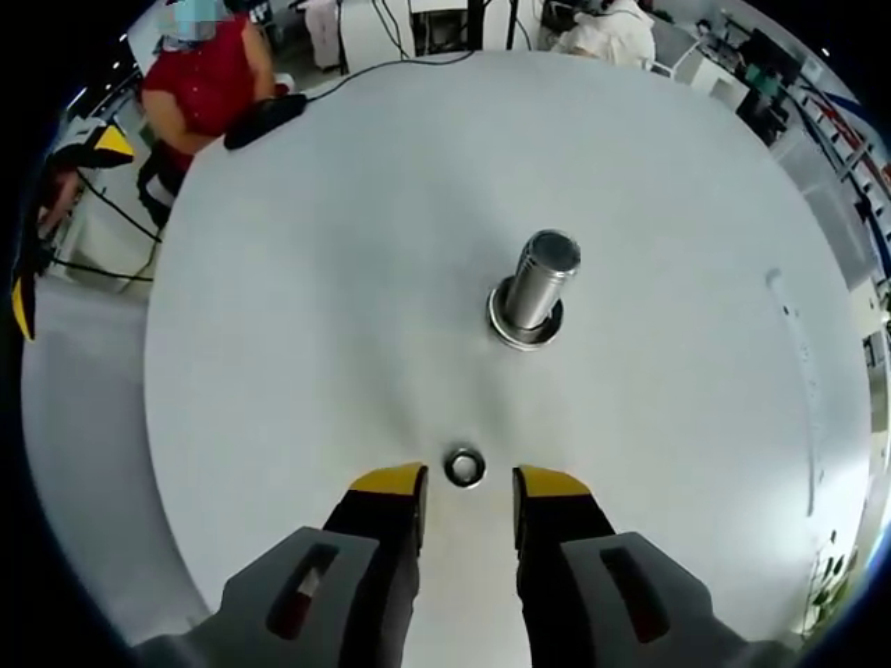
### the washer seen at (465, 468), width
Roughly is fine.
2 cm

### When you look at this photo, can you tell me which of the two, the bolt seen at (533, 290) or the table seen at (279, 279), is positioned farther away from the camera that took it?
the table

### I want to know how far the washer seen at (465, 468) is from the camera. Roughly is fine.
13 cm

